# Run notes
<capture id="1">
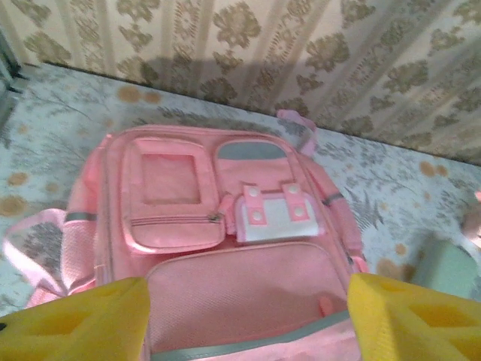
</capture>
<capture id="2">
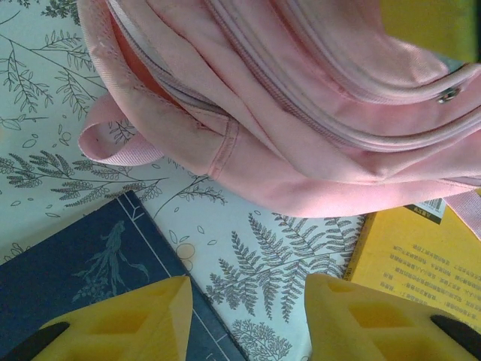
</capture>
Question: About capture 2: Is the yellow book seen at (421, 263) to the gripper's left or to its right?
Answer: Right.

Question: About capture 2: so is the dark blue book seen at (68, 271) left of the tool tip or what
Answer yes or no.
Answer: Yes.

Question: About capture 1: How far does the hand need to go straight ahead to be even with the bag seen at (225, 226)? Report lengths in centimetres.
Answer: 23.0 cm.

